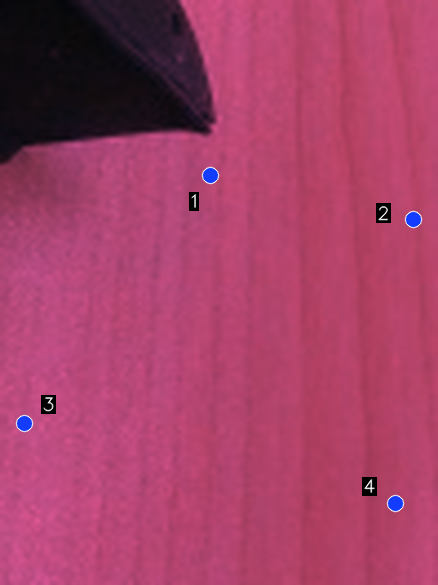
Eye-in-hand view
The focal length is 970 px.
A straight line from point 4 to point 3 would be 5.1 centimeters long.
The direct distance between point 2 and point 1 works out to 3.1 centimeters.
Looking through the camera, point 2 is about 13.2 centimeters away.
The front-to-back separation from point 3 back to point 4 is 2.2 centimeters.
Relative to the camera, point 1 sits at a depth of 11.8 centimeters.
